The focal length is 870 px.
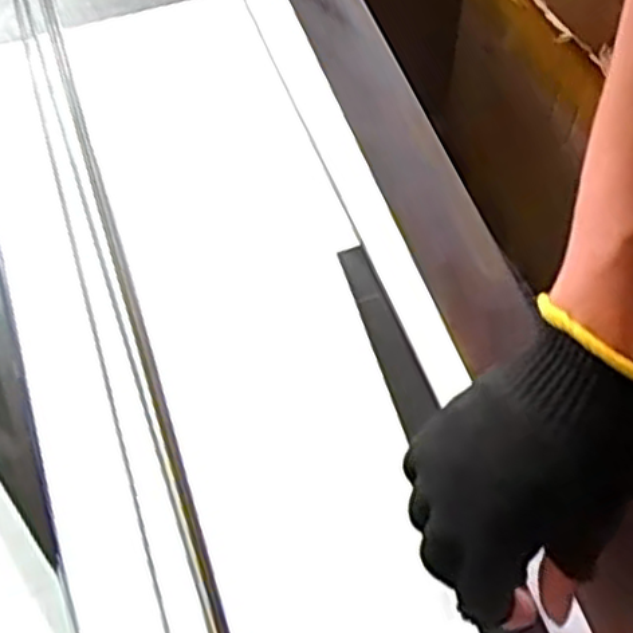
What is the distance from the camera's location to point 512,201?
1.278 metres

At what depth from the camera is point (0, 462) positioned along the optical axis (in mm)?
528

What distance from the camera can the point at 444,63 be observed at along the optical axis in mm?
1349

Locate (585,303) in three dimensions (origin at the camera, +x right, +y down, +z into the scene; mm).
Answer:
(126, -6, 399)

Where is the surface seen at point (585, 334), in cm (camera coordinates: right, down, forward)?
(12.6, 0.8, 40.0)

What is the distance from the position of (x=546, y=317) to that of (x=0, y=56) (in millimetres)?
484

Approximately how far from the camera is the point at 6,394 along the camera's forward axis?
1.800ft

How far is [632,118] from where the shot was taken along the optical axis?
38.1 cm

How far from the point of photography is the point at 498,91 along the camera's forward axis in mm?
1241

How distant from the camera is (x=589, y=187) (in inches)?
15.80

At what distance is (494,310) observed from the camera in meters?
0.530

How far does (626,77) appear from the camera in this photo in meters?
0.380

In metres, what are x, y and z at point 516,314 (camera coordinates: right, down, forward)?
(0.122, -0.002, 0.523)
